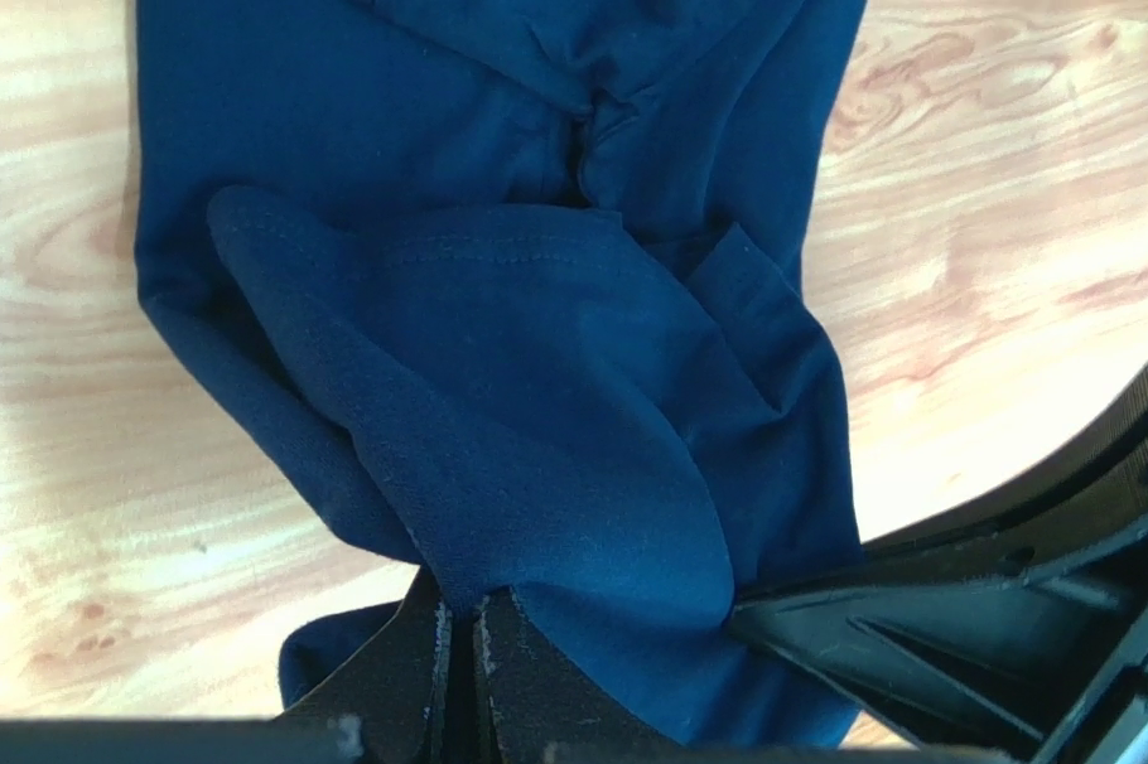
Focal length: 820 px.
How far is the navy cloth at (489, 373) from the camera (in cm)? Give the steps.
Actual size ≈ 17.7 cm
Opposite edges: (193, 373), (839, 373)
Size in pixels = 839 − 193 = 646 px
Distance = focal length × actual size ÷ size in pixels = 820 × 17.7 ÷ 646 = 22.5 cm
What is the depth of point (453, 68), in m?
0.22
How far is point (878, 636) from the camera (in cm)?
20.9
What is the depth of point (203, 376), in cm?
19.3
